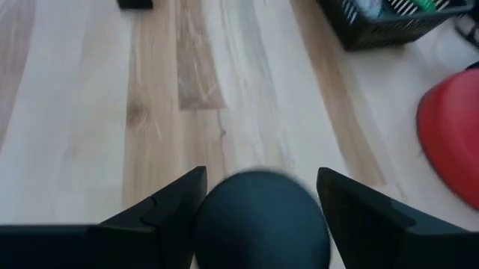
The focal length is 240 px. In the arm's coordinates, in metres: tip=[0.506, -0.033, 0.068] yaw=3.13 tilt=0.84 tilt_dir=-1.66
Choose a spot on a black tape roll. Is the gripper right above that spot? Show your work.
Black tape roll: pixel (261, 219)
Where the gripper would land: (245, 210)
Gap right in the image ≈ -0.007 m, after correcting for the viewing angle (in raw pixels, the point is right of the landing spot)
Gap up in the image ≈ -0.022 m
Image right, in the arm's axes = (cos(yaw), sin(yaw)) = (cos(3.13), sin(3.13)) = (-1.000, 0.012)
Image up, in the arm's axes = (-sin(yaw), cos(yaw)) = (-0.012, -1.000)
Move = gap right * image right + gap up * image up = -0.007 * (-1.000, 0.012) + (-0.022) * (-0.012, -1.000) = (0.007, 0.022) m
Target = tip + move = (0.506, -0.033) + (0.007, 0.022) = (0.513, -0.011) m
Length of the move = sqrt(0.007^2 + 0.022^2) = 0.023 m
Lined up (within 0.02 m)? 0.023 >= 0.02, so no
